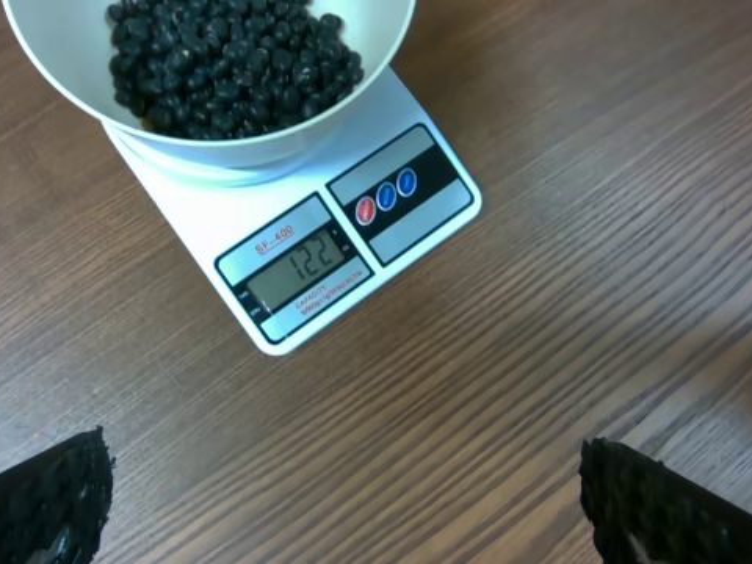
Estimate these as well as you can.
can u tell if the bowl seen at (235,148) is left or right of gripper
Tell me briefly.
Left, that's it.

Left or right of the claw is the scale seen at (428,198)? Tell me briefly.
Right, that's it.

Looking down the gripper's axis, how far ahead of the tips is the scale seen at (428,198)? Tell me briefly.
Around 8.1 inches to go.

